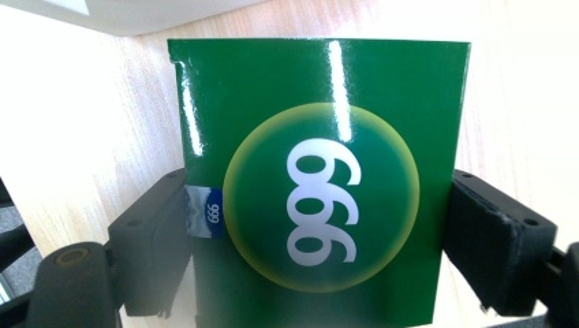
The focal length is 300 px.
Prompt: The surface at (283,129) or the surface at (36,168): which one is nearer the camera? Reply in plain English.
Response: It's the surface at (283,129).

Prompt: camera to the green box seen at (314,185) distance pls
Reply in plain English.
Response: Close to 7.9 cm.

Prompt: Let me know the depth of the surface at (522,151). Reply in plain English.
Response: It's 17.2 cm away.

